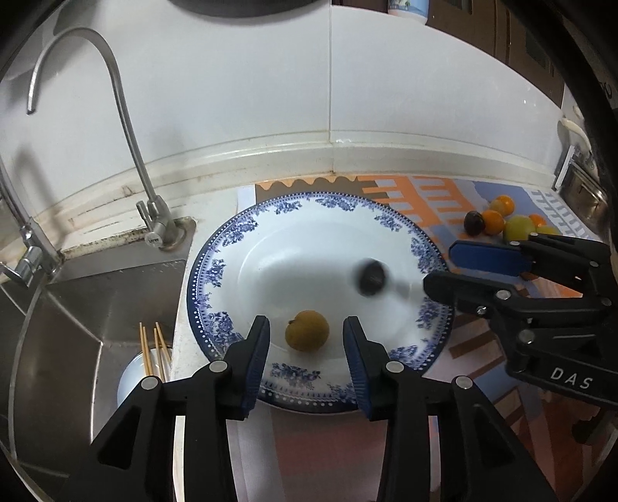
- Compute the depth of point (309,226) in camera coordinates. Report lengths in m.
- 0.236 m.
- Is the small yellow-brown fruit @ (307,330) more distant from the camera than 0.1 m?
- Yes
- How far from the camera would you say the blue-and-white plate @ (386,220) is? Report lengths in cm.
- I'd estimate 23.1 cm.
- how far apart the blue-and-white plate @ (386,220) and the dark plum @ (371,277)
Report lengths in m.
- Straight line: 0.074 m.
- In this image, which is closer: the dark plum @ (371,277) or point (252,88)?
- Looks like the dark plum @ (371,277).
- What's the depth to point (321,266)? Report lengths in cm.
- Around 20.1 cm.
